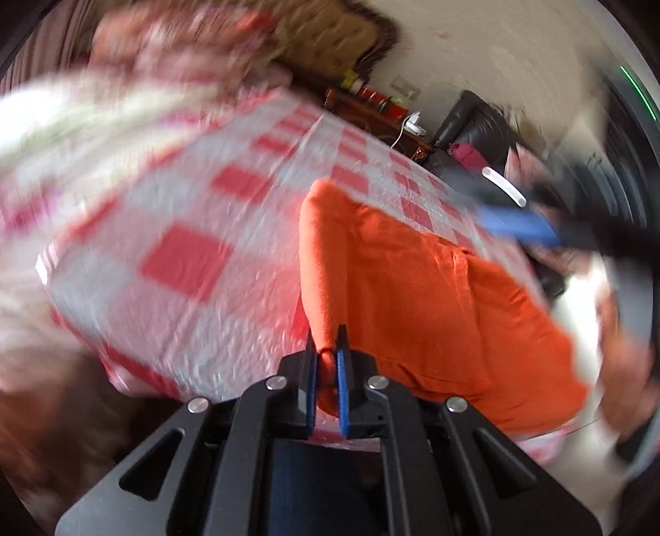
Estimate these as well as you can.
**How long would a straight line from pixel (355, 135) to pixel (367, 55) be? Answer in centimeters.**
106.4cm.

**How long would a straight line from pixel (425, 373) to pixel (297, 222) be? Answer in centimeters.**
18.1cm.

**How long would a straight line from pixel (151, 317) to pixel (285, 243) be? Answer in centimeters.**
12.9cm.

